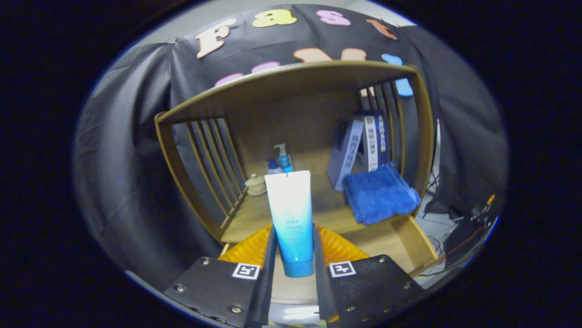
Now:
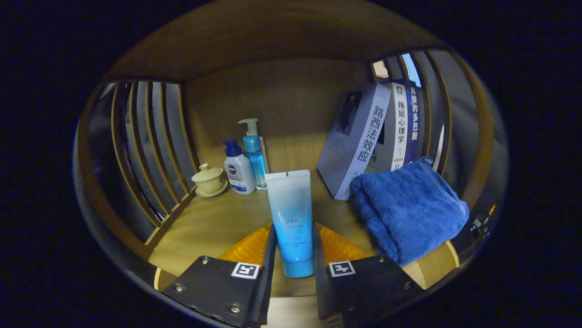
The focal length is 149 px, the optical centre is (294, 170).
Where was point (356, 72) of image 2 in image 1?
[348, 100]
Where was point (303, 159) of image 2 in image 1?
[317, 167]
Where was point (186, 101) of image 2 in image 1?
[230, 130]
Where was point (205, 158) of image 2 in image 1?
[250, 169]
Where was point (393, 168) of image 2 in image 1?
[370, 170]
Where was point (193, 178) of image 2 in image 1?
[246, 183]
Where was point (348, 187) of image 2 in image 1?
[341, 183]
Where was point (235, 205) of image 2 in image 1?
hidden
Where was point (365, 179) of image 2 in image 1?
[348, 177]
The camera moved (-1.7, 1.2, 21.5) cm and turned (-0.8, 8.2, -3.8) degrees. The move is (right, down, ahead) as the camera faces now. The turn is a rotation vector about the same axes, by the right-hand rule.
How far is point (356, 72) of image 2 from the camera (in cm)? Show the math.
In image 1: (348, 100)
Lens distortion: too large to triangulate
Estimated depth ~ 30.8 cm
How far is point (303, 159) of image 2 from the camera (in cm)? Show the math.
In image 1: (317, 167)
Lens distortion: small
Without the rotation = (317, 167) rotated by (0.8, -8.2, 3.8) degrees = (296, 166)
Parallax in x = 296 - 303 = -7 px, too small to triangulate
Estimated depth ~ 41.9 cm
